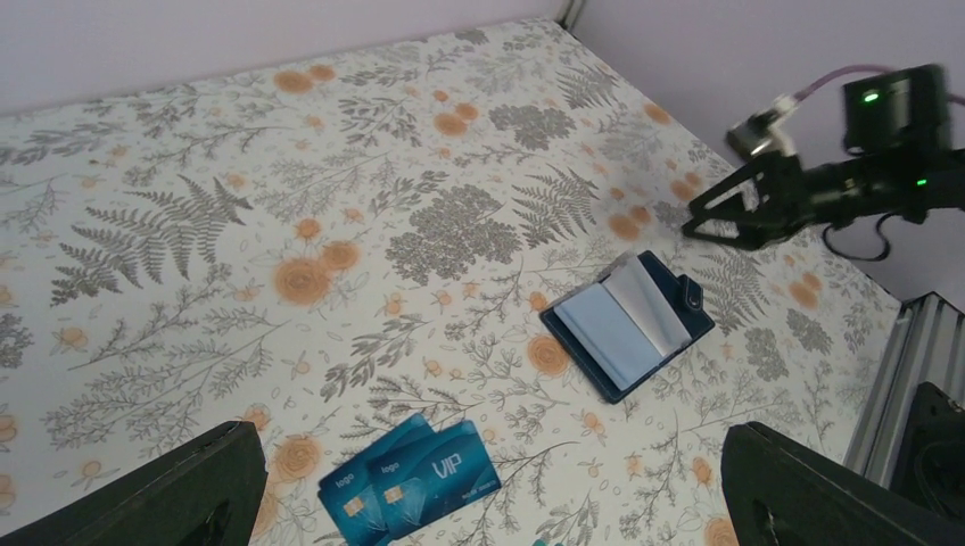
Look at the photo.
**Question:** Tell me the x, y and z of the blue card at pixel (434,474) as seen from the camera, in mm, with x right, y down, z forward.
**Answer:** (-36, 144, 347)

